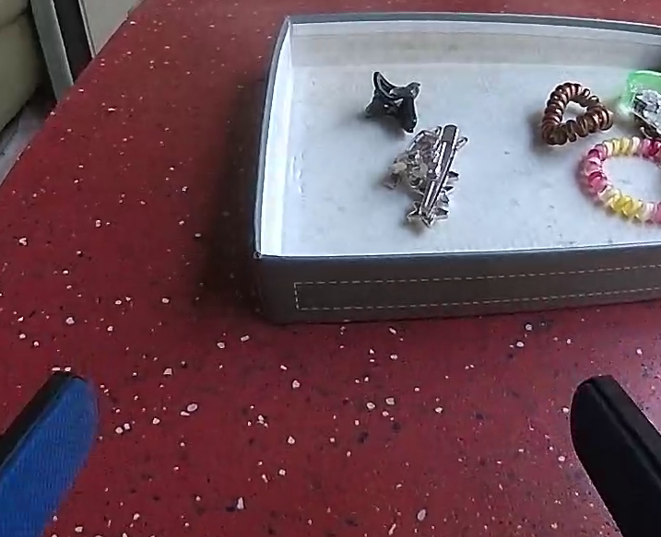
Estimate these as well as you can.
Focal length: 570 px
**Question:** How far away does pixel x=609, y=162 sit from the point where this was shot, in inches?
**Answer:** 10.6 inches

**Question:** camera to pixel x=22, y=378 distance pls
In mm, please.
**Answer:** 203 millimeters

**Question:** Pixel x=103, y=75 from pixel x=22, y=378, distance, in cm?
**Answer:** 25.4 centimeters

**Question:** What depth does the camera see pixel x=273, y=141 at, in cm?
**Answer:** 25.3 centimeters

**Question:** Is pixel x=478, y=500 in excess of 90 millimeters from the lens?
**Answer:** yes

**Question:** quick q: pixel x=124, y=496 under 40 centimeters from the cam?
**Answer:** yes

